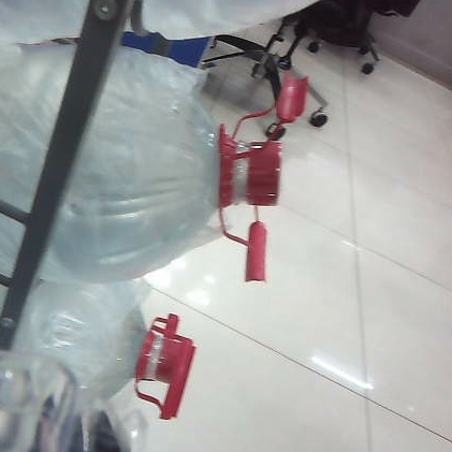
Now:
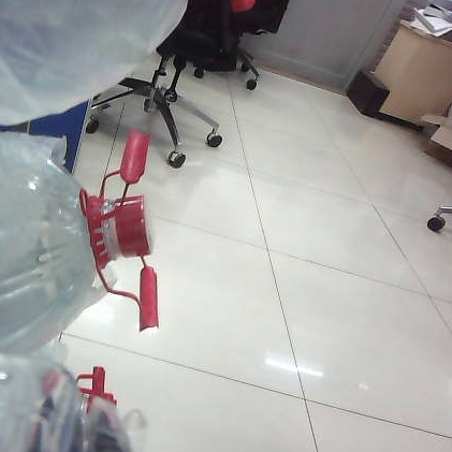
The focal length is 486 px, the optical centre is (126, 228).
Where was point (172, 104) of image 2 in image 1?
[279, 74]
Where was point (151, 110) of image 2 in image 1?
[259, 76]
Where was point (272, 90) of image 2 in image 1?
[389, 79]
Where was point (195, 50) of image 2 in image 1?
[325, 19]
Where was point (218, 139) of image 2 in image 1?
[323, 118]
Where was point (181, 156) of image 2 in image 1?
[281, 129]
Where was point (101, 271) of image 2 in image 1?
[222, 211]
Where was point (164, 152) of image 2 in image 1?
[264, 123]
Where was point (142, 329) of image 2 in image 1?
[247, 280]
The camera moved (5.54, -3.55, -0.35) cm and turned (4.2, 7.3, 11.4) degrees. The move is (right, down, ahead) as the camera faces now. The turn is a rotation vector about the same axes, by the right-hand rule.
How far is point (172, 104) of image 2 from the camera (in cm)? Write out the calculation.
Same point in image 1: (279, 74)
Lens distortion: small
Corrected for the turn = (279, 74) rotated by (-4.2, -7.3, -11.4) degrees = (183, 96)
Parallax in x = 183 - 172 = 11 px
Pixels from centre = 183 - 126 = 57 px
Depth = (focal length × move right - pixels from centre × move ahead) / parallax = (486 × 5.54 - 57 × (-0.35)) / 11 = (2692.44 - (-19.95)) / 11 = 2712.39 / 11 = 246.6 cm
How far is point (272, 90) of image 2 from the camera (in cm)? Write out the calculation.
Same point in image 1: (389, 79)
Lens distortion: small
Corrected for the turn = (389, 79) rotated by (-4.2, -7.3, -11.4) degrees = (281, 85)
Parallax in x = 281 - 272 = 9 px, too small to triangulate
Depth ≈ 325.8 cm
